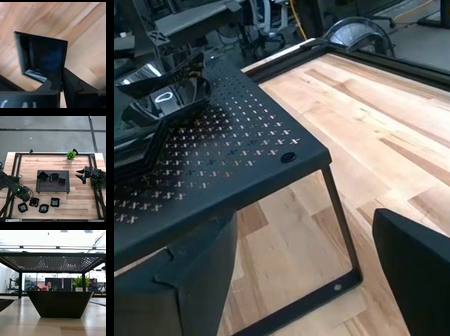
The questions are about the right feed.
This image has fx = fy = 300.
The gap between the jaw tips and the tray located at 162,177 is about 0.136 m.
